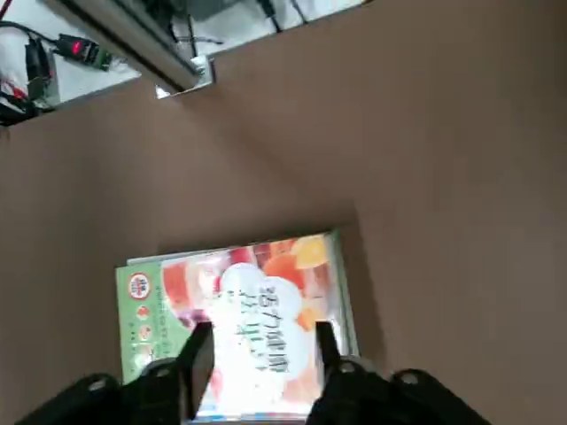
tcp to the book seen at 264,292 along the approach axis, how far Looks like 7.3 in.
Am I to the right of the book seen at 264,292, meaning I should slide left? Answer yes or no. yes
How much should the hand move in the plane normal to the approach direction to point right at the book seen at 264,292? Go 0.5 in left and 1.8 in down.
